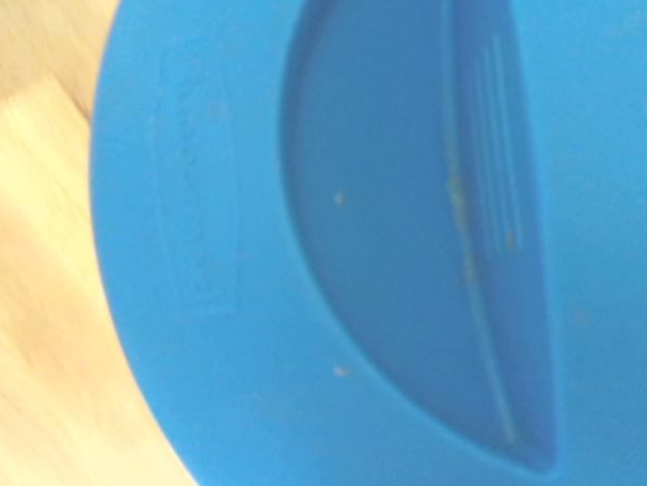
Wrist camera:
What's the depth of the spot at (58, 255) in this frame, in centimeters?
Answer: Approximately 34.4 cm.
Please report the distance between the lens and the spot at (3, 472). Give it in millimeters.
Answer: About 359 mm from the camera.
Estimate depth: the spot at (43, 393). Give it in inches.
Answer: Its depth is about 14.0 in.
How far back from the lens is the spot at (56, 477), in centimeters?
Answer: About 36.4 cm.
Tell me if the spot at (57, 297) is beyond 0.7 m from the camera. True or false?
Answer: False
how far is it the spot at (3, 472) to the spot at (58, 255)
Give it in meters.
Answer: 0.124 m or so.
